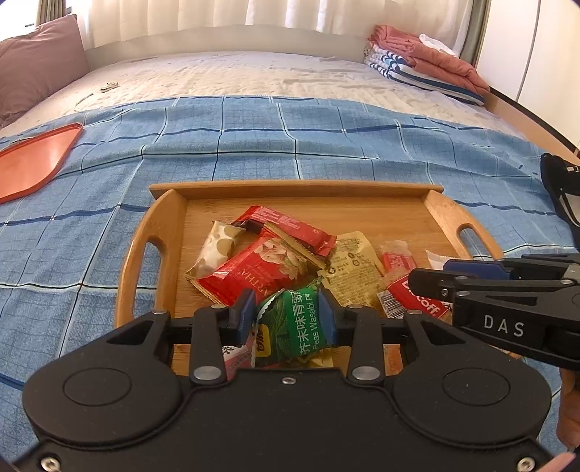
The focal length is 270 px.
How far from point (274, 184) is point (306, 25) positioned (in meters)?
1.200

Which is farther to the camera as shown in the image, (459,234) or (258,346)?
(459,234)

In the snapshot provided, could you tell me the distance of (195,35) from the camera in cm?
101.0

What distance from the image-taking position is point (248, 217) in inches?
9.81

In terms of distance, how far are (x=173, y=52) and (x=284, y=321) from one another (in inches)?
56.13

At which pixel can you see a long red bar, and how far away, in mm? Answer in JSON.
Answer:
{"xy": [290, 227], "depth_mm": 240}

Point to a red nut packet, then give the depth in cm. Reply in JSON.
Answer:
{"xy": [261, 271], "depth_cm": 18.2}

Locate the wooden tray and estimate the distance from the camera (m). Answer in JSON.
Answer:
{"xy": [446, 214], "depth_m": 0.298}

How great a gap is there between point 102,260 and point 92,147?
274mm

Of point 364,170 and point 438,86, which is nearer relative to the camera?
point 364,170

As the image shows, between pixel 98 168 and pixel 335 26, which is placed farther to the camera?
pixel 335 26

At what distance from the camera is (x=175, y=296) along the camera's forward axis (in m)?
0.195

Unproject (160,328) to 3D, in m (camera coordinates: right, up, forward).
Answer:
(-0.044, -0.034, 0.080)

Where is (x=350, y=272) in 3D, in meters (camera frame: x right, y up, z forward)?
(0.052, -0.037, 0.225)

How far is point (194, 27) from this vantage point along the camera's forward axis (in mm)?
980

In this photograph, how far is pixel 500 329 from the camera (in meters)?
0.076

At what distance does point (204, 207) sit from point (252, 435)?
0.250 m

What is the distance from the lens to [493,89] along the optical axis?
3.058ft

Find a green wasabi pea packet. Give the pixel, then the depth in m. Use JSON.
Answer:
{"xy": [292, 329], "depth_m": 0.135}

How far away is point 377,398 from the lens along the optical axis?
0.050 m

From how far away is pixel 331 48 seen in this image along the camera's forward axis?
1.149 meters
